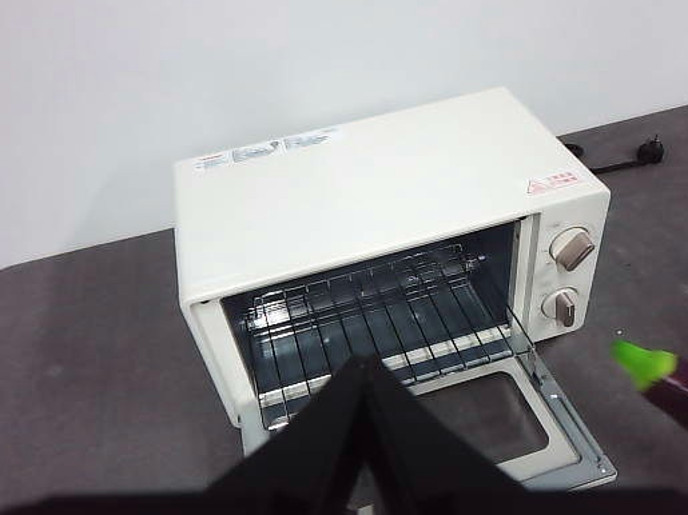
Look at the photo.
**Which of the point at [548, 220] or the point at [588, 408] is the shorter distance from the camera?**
the point at [548, 220]

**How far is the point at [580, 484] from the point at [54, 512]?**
about 50.0 cm

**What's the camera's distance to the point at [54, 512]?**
about 5.6 cm

